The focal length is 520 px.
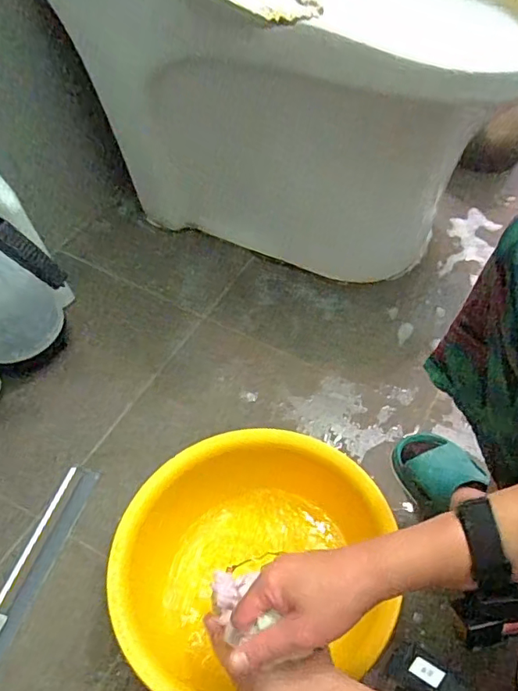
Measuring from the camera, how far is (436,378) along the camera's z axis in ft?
1.726

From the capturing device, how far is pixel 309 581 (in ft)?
1.163

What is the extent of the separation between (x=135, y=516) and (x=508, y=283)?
43.9 centimetres

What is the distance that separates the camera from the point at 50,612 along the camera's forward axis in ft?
2.011

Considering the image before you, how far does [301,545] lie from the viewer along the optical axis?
62.9 cm

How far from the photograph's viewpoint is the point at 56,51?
0.849 m

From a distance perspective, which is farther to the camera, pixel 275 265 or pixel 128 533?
pixel 275 265

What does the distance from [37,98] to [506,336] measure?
79.4cm

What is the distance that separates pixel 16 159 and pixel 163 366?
0.401 meters

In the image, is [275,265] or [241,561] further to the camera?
[275,265]

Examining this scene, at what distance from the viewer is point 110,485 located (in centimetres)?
70.9

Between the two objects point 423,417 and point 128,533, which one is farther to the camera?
point 423,417

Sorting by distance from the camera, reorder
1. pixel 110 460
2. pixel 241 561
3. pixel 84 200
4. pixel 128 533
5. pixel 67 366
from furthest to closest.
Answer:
pixel 84 200 > pixel 67 366 > pixel 110 460 > pixel 241 561 > pixel 128 533

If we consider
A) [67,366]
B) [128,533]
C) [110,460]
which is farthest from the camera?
[67,366]

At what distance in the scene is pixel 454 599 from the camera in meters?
0.357

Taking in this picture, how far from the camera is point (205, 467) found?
0.599 m

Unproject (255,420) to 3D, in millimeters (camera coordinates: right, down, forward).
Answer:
(0, 124, 771)

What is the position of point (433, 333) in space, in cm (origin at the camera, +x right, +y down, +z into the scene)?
(29.5, -0.8, 85.3)

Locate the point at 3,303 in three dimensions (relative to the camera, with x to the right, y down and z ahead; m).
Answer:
(-0.336, -0.041, 0.750)

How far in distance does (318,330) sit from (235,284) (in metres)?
0.167

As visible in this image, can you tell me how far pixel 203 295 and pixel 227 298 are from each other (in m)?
0.043

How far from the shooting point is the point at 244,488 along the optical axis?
2.032 ft

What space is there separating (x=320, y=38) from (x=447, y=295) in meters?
0.454
